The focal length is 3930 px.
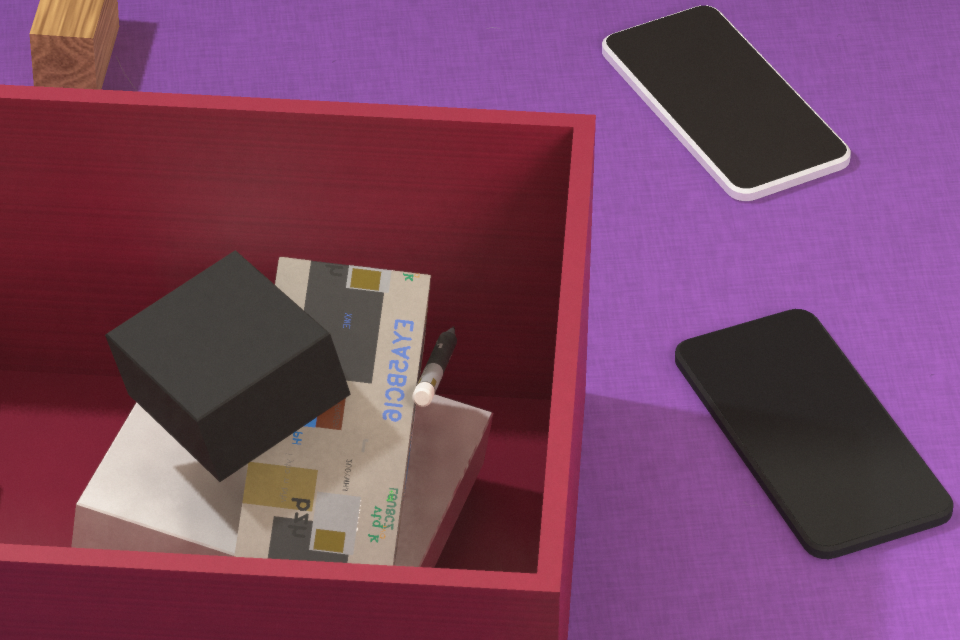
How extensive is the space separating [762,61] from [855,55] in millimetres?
54

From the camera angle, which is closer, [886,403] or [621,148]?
[886,403]

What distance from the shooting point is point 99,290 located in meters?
1.84

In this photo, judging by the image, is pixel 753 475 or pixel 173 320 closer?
pixel 173 320

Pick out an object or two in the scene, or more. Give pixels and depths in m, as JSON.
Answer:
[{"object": "phone", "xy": [813, 434], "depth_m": 1.845}, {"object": "block", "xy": [73, 42], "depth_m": 2.015}]

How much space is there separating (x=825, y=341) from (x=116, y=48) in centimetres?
42.9

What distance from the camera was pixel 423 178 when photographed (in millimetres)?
1784

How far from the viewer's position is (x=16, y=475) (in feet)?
5.99

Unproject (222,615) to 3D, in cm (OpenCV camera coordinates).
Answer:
(-10.2, 11.8, 156.3)

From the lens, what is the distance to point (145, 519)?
1711mm

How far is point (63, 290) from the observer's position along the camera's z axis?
184.4cm

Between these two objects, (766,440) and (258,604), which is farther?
(766,440)

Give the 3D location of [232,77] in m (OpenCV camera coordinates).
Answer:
(-0.130, -0.127, 2.056)

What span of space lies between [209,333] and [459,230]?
166 mm

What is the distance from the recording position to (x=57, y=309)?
1.85m

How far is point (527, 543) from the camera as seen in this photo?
1.80 metres

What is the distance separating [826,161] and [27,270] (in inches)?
16.65

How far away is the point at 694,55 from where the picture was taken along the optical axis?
6.761 ft
